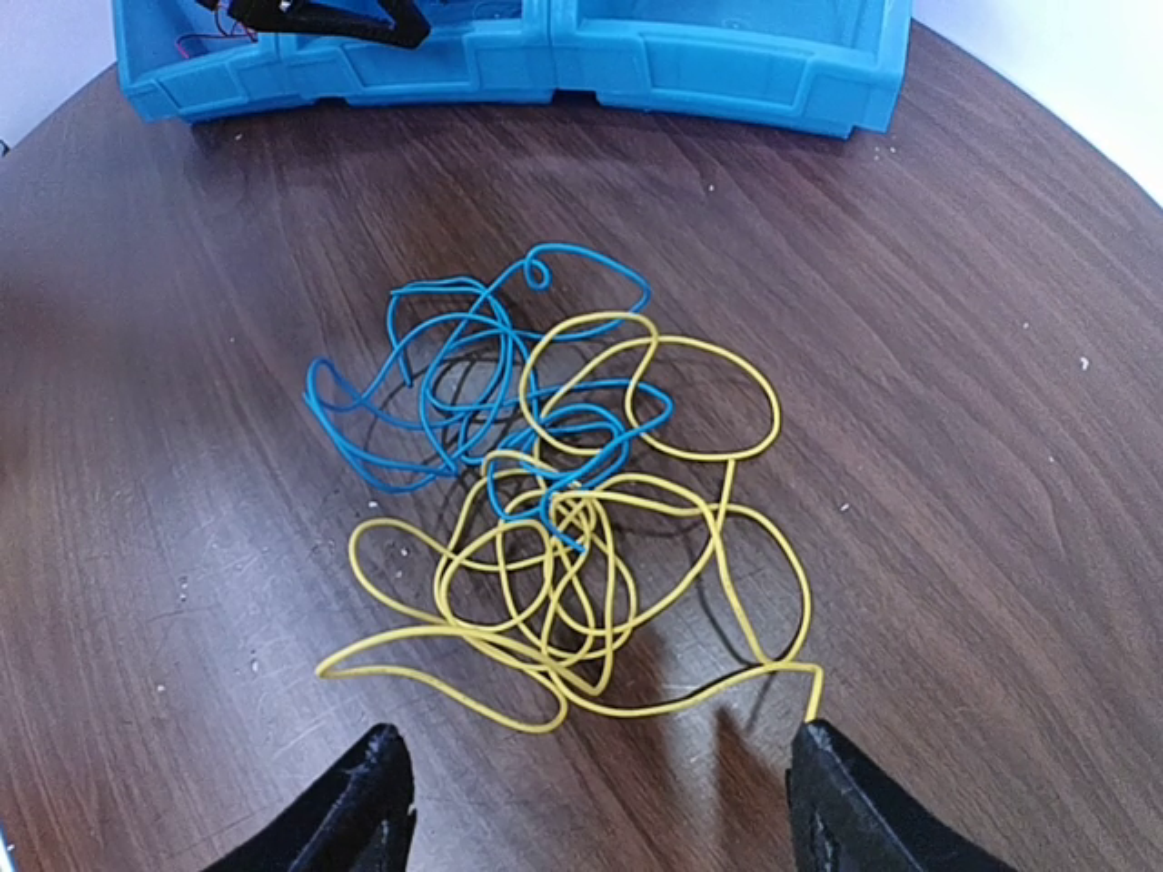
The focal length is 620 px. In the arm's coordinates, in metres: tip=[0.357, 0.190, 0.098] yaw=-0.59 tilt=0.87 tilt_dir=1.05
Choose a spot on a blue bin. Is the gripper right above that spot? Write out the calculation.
Blue bin: at (727, 75)
Spot straight below the gripper: (623, 740)
Error right in the picture ≈ 0.056 m
Error up in the picture ≈ 0.248 m
Picture right, in the arm's axes = (cos(yaw), sin(yaw)) = (cos(-0.59), sin(-0.59)) = (0.831, -0.556)
Picture up, in the arm's axes = (-sin(yaw), cos(yaw)) = (0.556, 0.831)
Move = error right × picture right + error up × picture up = 0.056 × (0.831, -0.556) + 0.248 × (0.556, 0.831) = (0.184, 0.175) m
New position = tip + move = (0.357, 0.190) + (0.184, 0.175) = (0.541, 0.365) m
Distance to move = √(0.184² + 0.175²) = 0.254 m
Lined up (within 0.02 m)? 0.254 ≥ 0.02, so no
